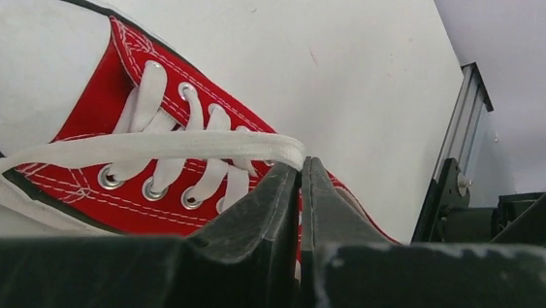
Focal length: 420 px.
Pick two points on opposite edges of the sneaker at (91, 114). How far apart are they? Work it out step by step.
Actual size ~ 8.8 cm
Endpoints: (57, 227), (123, 14)
Size in pixels = sqrt((123 - 57)**2 + (227 - 14)**2) = 223 px
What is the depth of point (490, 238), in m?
0.408
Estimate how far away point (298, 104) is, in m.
0.310
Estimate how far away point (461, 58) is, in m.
0.654
